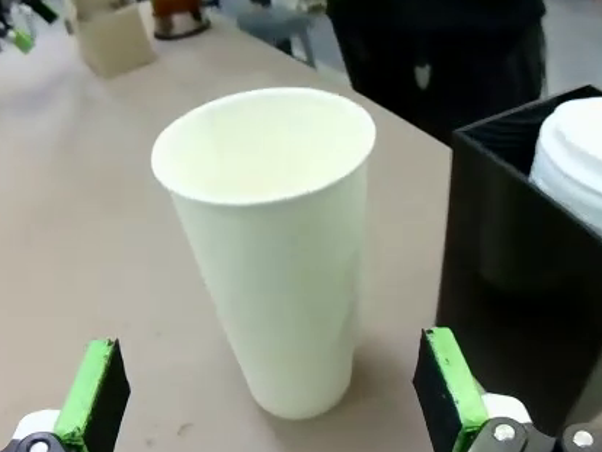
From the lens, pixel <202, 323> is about 34.6cm away.
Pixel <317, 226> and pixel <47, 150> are 49.4cm apart.
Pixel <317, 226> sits 18.8cm from the camera.
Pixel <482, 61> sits 59.0cm from the camera.
